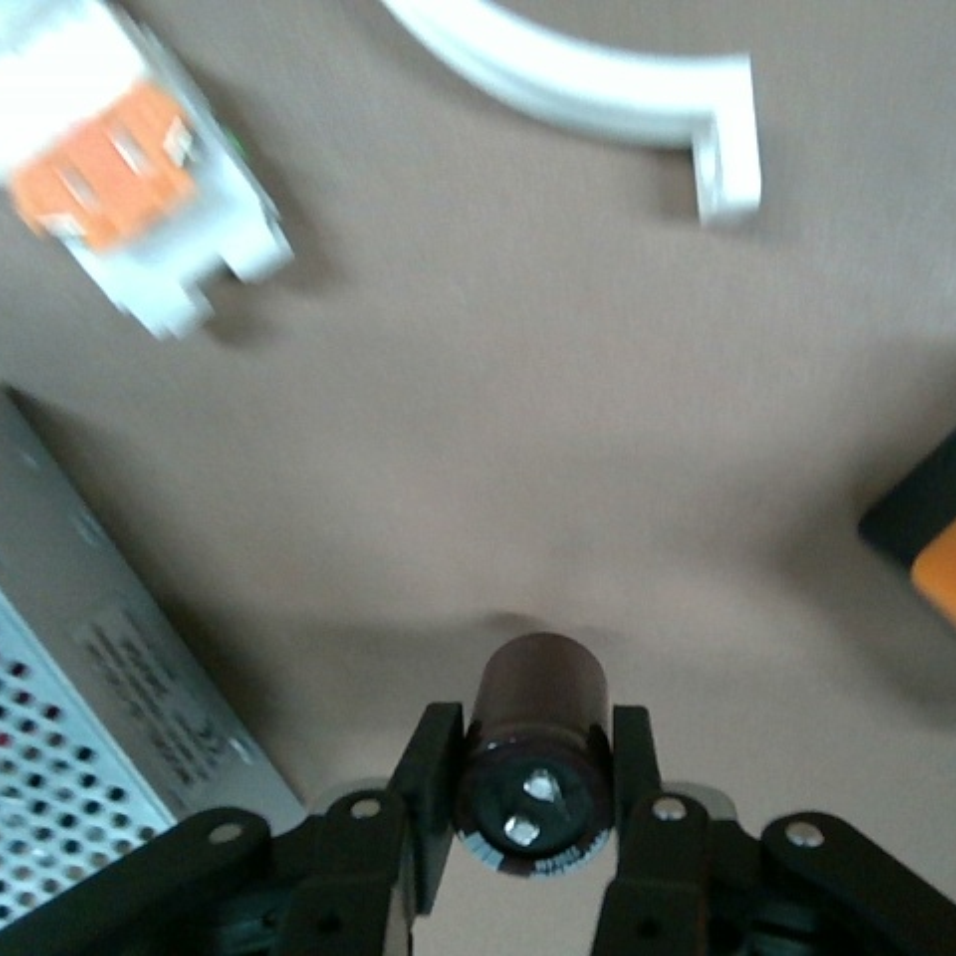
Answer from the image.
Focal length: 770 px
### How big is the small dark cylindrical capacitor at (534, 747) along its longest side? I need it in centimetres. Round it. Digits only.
5

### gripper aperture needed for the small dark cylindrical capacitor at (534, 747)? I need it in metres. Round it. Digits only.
0.03

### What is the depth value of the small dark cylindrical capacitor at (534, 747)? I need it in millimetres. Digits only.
136

